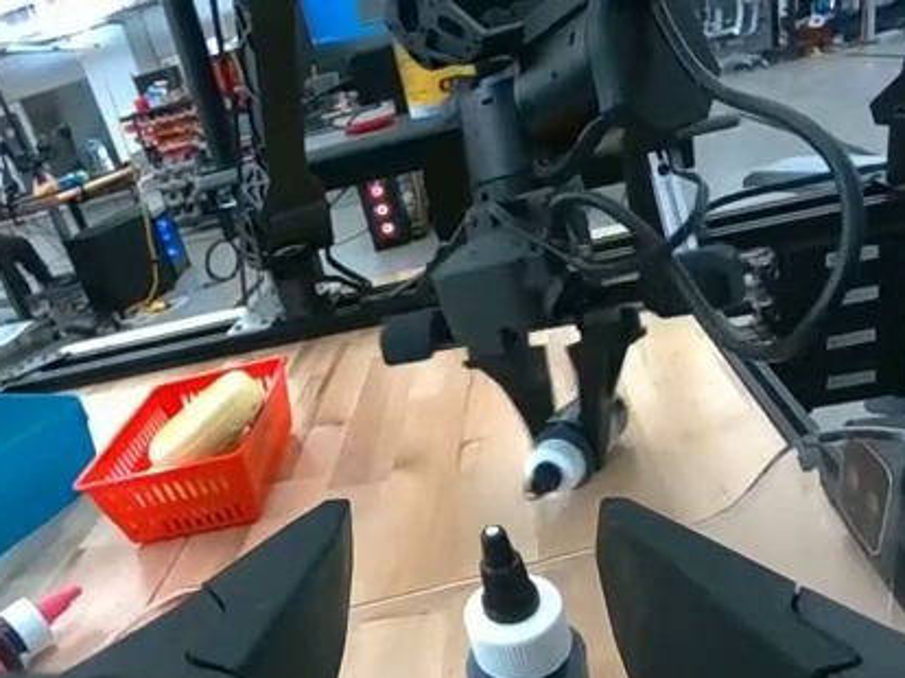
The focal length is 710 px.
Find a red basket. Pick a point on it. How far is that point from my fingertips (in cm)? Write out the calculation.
Where the fingertips would meet: pixel (480, 524), depth ≈ 11.0 cm
Red basket: pixel (202, 495), depth ≈ 44.1 cm
Forward = object depth − fingertip depth = 44.1 − 11.0 = 33.1 cm
Right of the fingertips ≈ -14.3 cm
Down from the fingertips ≈ 4.0 cm
Total distance = √(forward² + right² + down²) = √(33.1² + (-14.3)² + 4.0²) = 36.3 cm
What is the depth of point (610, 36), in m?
0.276
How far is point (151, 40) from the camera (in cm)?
505.8
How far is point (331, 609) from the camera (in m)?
0.087
